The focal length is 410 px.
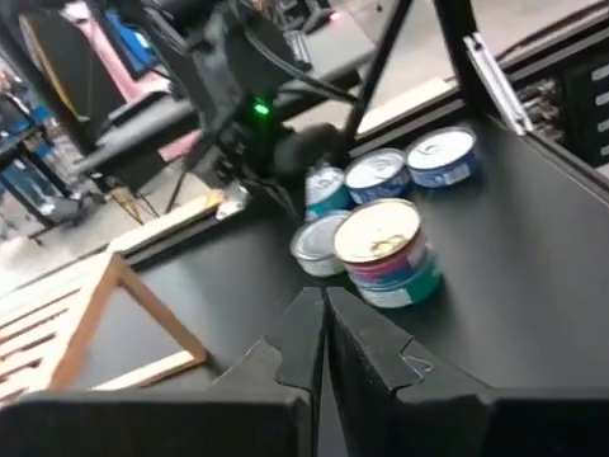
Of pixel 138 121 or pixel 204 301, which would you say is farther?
pixel 138 121

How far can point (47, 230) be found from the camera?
430.2cm

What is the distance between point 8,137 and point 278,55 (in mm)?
4430

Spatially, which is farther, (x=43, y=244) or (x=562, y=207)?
(x=43, y=244)

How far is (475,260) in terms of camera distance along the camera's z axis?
15.86 inches

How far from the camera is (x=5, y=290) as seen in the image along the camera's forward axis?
351.1cm

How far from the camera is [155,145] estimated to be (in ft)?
3.186

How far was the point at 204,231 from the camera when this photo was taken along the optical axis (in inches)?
27.73

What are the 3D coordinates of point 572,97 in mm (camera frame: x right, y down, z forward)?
(378, -185, 593)

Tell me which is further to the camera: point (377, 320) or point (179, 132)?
point (179, 132)

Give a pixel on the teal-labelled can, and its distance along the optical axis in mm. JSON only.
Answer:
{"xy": [421, 287], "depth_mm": 388}

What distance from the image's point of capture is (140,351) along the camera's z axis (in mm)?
542

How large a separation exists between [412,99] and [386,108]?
48 millimetres

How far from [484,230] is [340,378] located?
0.385 metres

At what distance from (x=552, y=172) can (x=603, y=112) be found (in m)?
0.255

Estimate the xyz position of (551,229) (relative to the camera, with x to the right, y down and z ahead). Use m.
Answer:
(0.230, 0.001, 0.392)

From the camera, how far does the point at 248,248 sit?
2.017 feet

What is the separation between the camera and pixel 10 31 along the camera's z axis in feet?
2.813
